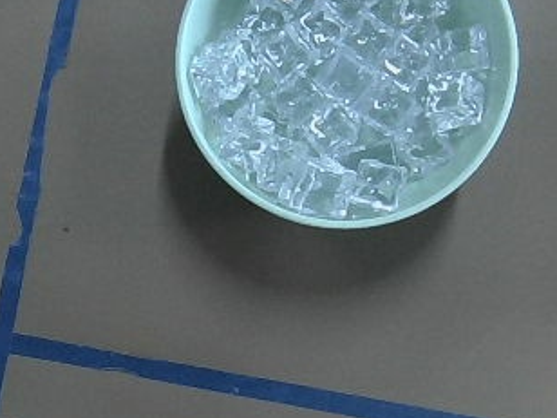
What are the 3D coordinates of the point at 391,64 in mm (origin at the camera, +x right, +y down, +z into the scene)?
(47, -60, 365)

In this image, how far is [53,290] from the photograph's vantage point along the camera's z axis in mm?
385

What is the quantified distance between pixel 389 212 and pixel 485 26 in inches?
3.42

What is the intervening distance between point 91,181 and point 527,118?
0.669 ft

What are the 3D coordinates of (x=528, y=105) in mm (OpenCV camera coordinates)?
(115, -47, 399)

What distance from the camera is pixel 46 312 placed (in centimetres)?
38.4

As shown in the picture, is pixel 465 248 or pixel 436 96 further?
pixel 465 248

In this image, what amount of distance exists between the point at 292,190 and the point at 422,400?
114 mm

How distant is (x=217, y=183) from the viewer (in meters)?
0.394

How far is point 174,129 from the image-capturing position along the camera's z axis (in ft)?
1.309

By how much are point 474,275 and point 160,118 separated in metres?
0.163

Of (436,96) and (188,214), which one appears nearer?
(436,96)

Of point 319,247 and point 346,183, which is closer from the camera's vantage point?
point 346,183

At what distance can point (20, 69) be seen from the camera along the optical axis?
1.317ft

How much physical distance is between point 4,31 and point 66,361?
0.526 feet

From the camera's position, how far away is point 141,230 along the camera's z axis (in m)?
0.390

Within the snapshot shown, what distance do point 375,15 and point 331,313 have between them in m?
0.132

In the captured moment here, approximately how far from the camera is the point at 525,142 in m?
0.396

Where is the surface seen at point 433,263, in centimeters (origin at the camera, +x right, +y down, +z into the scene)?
(7.1, 2.5, 38.8)

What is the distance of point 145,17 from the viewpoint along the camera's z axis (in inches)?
15.97

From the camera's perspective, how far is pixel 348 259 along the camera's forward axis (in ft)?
1.273
